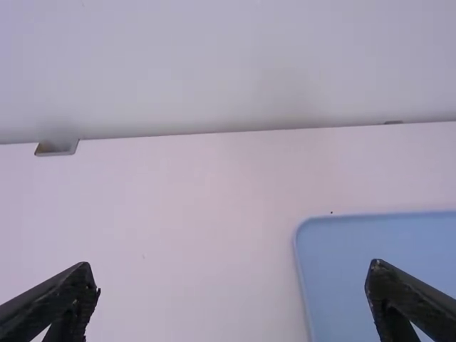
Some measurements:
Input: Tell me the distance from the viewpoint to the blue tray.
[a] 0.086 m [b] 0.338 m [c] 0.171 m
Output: b
